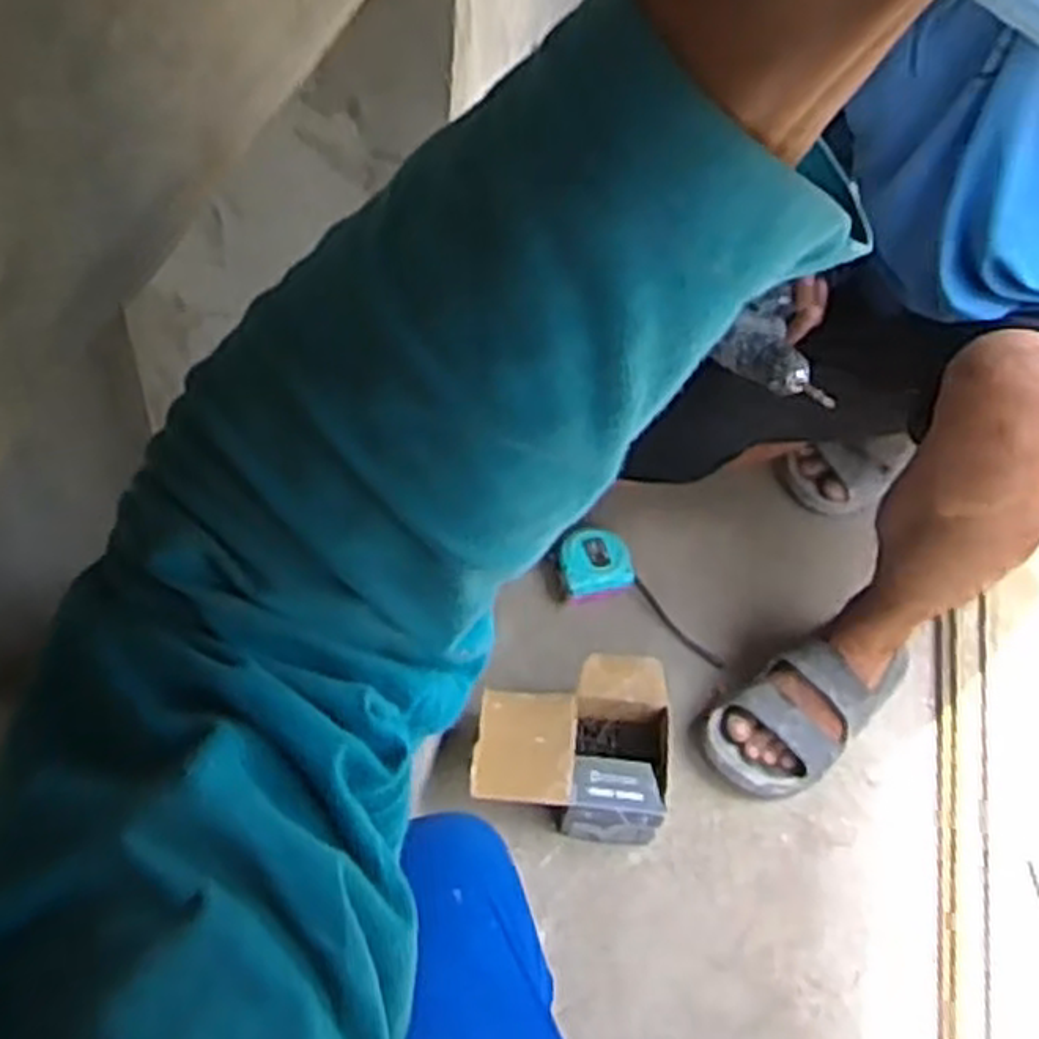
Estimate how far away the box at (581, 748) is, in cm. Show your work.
Edges: (472, 748), (669, 748)
True size ≈ 18.5 cm
Apparent size = 669 − 472 = 197 px
Focal length ≈ 1110 px
Depth = focal length × true size / apparent size = 1110 × 18.5 / 197 = 104.2 cm
